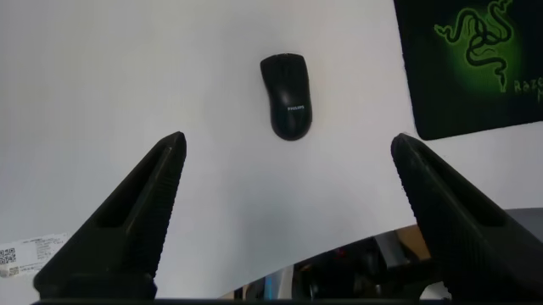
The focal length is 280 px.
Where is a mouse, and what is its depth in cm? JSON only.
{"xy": [283, 68], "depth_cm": 33.9}
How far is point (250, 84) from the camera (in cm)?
36.1
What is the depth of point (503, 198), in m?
0.414
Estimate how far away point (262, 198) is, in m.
0.355
